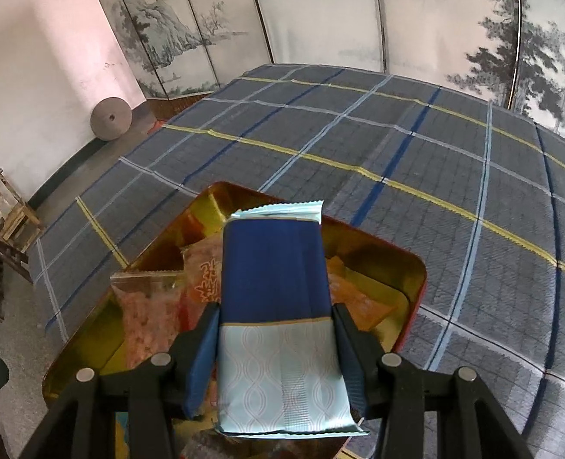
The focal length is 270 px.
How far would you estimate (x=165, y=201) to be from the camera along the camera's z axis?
0.970 ft

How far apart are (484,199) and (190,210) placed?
27.8 centimetres

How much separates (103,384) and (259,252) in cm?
9.0

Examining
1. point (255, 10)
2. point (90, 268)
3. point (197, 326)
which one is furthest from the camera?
point (255, 10)

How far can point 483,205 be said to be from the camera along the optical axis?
8.17 inches

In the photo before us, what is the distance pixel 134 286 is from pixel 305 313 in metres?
0.12

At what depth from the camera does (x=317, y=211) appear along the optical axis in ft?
0.49

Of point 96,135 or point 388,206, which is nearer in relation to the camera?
point 388,206

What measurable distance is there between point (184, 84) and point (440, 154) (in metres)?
1.72

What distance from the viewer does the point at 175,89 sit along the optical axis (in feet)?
5.13

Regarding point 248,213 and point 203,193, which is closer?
point 248,213

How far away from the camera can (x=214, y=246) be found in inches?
7.35

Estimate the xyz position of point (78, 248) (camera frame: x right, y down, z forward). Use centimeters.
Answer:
(-27.1, 2.3, 27.8)

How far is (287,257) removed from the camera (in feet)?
0.42

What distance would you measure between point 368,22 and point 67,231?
1.07 m

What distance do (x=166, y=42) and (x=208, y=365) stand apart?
1.81 m

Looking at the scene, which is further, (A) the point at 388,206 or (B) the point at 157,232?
(B) the point at 157,232

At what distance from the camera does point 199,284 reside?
169mm

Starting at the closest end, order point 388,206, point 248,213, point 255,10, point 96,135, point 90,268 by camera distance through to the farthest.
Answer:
point 248,213, point 388,206, point 90,268, point 255,10, point 96,135

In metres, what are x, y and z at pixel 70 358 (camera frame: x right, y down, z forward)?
(-0.160, 0.096, 0.136)

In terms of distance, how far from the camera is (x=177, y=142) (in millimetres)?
394

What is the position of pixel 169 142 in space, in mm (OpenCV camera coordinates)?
(-187, -146, 401)

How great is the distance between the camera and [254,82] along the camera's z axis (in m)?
0.52
